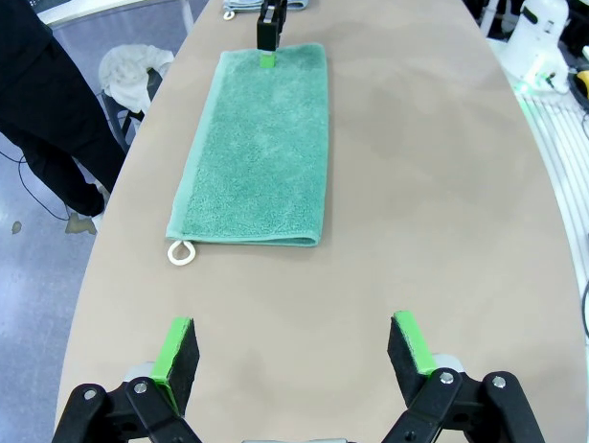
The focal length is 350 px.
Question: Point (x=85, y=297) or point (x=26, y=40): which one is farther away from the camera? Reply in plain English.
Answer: The farther one is point (x=26, y=40).

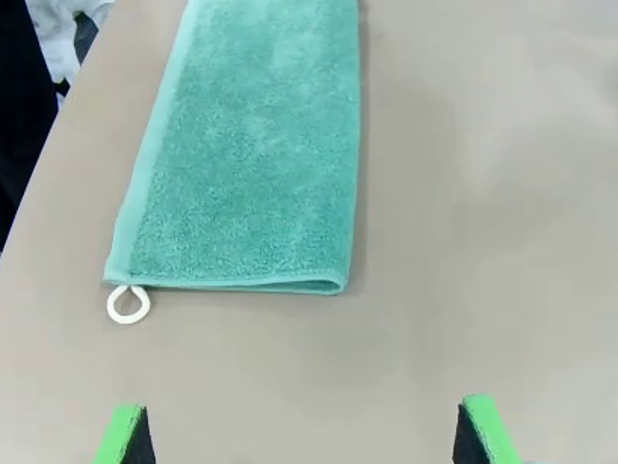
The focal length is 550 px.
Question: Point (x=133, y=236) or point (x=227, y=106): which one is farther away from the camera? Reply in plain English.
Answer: The farther one is point (x=227, y=106).

